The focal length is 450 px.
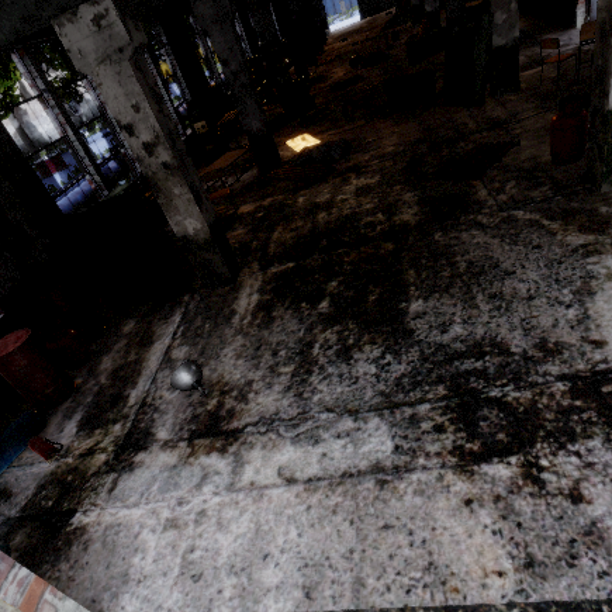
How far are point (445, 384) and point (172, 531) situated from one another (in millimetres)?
2909

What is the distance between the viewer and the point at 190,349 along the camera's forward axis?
251 inches

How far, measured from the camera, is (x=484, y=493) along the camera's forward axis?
3.29 meters

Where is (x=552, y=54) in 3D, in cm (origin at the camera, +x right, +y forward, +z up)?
(656, 1297, 659)

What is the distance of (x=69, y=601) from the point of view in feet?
10.3

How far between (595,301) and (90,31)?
6505 millimetres

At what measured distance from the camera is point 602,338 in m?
4.21

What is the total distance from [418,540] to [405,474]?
587mm

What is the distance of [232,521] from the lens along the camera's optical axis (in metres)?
3.76

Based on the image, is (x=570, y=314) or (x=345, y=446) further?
(x=570, y=314)

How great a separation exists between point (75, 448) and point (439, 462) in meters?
4.32

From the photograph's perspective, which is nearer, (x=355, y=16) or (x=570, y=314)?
(x=570, y=314)

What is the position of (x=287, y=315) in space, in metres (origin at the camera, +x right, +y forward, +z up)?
(-0.26, 6.30, -0.17)

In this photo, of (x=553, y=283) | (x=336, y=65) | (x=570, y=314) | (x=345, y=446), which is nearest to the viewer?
(x=345, y=446)

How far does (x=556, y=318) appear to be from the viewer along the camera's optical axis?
4616 mm

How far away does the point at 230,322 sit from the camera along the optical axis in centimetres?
665

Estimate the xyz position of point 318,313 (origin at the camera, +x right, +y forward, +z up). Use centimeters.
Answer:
(17, 611, -13)

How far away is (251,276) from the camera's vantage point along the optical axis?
7.71 m

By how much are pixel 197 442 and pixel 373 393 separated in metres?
1.97

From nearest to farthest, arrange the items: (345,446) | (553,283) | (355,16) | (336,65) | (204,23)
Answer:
1. (345,446)
2. (553,283)
3. (204,23)
4. (336,65)
5. (355,16)

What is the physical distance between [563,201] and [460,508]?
16.3 feet

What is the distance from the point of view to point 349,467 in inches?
152

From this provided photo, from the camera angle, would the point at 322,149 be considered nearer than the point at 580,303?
No
